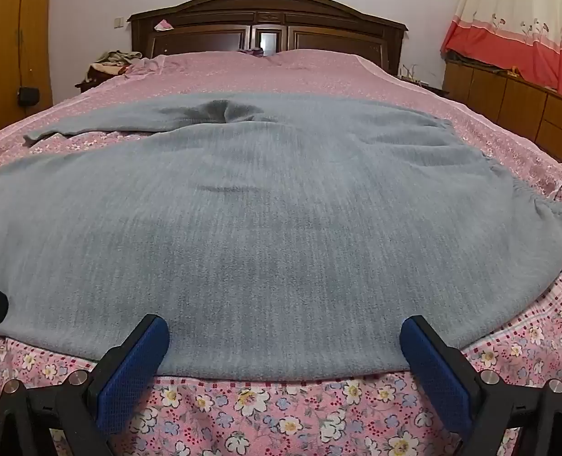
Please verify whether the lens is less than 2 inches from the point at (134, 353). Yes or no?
No.
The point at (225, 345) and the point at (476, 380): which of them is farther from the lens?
The point at (225, 345).
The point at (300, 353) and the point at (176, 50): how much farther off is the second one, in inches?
59.3 inches.
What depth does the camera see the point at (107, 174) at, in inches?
7.0 inches.
